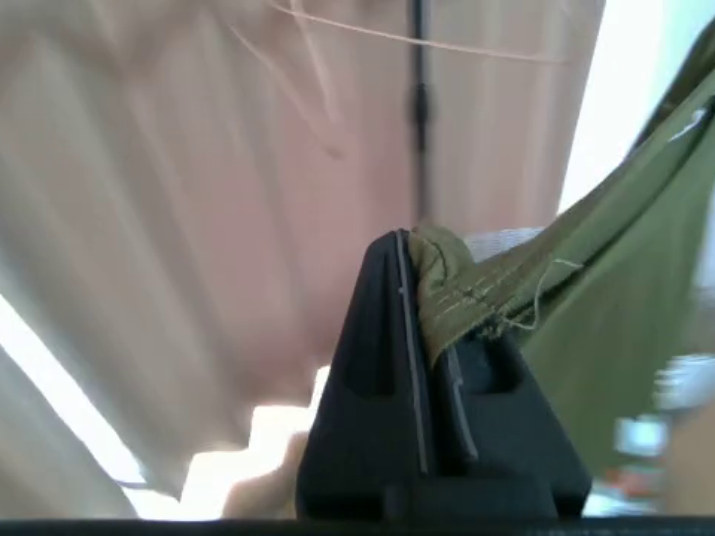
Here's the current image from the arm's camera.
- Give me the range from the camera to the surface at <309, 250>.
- Estimated at 38.0 in.
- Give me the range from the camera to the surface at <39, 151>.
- Estimated at 23.9 in.
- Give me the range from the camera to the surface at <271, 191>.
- Estimated at 33.2 in.
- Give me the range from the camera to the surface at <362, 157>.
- Estimated at 36.3 in.
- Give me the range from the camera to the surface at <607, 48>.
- Estimated at 45.3 in.
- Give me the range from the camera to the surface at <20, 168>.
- Estimated at 24.0 in.
